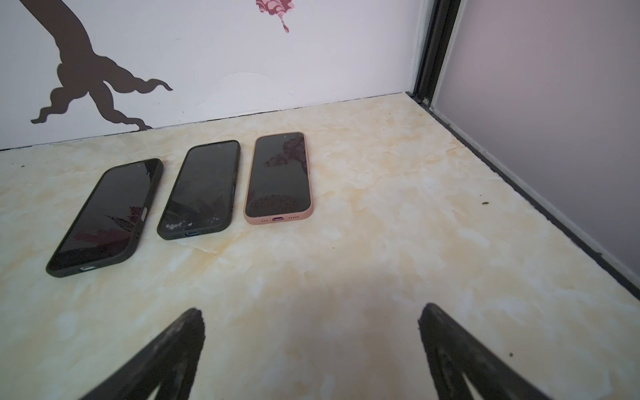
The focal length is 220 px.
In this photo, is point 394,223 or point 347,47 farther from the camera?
point 347,47

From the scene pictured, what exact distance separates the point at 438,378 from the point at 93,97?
580 millimetres

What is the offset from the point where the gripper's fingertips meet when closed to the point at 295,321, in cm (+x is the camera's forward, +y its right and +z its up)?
(7.3, -1.0, -4.2)

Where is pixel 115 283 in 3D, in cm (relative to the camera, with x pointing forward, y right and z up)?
(20.0, -17.4, -7.9)

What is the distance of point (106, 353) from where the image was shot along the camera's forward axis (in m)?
0.162

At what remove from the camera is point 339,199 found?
24.8cm

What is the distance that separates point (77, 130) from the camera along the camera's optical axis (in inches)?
16.53

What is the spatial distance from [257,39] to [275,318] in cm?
40.6

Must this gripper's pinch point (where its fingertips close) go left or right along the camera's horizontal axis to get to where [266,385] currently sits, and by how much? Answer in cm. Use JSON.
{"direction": "left", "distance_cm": 2.7}

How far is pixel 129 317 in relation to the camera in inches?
7.04

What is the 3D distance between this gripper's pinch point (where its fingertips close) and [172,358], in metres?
0.049

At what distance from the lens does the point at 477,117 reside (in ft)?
1.137

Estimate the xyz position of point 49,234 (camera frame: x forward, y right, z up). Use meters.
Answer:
(0.249, -0.291, -0.047)

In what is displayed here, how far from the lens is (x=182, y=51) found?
1.258ft

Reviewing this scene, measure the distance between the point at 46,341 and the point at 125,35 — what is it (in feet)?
1.324

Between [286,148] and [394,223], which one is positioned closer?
[394,223]

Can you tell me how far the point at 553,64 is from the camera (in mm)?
247

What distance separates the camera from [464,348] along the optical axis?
0.069 metres

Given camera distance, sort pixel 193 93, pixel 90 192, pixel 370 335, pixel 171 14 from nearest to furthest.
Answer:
pixel 370 335
pixel 90 192
pixel 171 14
pixel 193 93

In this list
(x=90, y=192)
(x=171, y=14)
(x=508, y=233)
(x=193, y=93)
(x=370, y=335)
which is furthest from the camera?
(x=193, y=93)

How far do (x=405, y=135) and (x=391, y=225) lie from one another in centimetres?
16.1

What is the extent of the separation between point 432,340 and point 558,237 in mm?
204

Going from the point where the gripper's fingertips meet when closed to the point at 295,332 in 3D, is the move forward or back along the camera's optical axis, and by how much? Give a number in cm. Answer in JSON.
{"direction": "forward", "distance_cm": 6.8}

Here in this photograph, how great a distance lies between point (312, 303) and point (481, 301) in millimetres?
126

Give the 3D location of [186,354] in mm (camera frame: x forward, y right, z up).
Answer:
(83, -46, -57)

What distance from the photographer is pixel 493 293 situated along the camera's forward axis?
0.170m

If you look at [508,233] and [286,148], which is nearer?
[508,233]
